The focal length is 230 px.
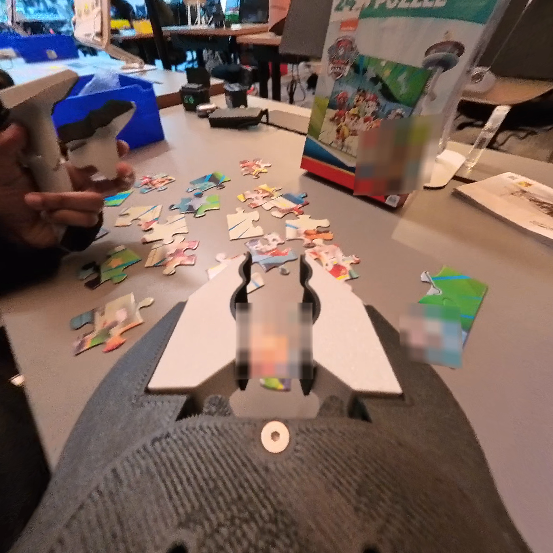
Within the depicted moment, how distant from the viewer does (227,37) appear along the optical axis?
1.97 meters

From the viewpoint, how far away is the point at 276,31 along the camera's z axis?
1797mm

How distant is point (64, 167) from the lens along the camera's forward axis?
9.23 inches

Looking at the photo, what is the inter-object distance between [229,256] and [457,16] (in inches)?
12.93

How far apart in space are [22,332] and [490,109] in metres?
2.23

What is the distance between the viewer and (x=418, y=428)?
5.5 centimetres

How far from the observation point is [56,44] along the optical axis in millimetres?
1347

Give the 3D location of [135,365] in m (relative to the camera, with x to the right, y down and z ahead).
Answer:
(-0.042, 0.026, 0.069)

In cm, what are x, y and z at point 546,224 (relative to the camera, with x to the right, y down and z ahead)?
(34.6, -6.6, 29.7)

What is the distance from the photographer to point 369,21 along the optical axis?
0.27 metres

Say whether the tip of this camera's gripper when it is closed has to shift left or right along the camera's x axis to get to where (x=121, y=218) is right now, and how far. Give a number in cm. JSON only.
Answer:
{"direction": "left", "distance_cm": 22.5}

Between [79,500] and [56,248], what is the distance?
0.33 meters

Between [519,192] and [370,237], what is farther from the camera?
[519,192]

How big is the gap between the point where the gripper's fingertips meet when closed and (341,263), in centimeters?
13.9

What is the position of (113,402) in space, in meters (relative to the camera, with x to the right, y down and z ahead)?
(-0.042, 0.032, 0.060)

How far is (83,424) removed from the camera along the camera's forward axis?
0.06m

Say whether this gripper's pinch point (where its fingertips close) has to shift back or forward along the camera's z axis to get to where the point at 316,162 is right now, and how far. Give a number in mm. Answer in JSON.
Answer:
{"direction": "forward", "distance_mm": 232}

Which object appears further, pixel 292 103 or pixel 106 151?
pixel 292 103

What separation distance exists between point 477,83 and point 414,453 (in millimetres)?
397

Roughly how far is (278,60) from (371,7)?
2.08 metres

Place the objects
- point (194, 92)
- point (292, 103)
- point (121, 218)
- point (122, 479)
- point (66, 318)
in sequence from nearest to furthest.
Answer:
point (122, 479)
point (66, 318)
point (121, 218)
point (194, 92)
point (292, 103)

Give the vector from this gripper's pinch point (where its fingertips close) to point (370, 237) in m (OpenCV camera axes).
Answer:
(0.121, -0.036, 0.148)

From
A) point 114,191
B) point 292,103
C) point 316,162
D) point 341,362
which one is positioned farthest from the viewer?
point 292,103

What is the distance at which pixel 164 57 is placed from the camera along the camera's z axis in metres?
1.31

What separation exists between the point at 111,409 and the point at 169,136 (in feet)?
2.16

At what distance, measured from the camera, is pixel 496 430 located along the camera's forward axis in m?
0.16

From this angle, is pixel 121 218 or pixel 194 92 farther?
pixel 194 92
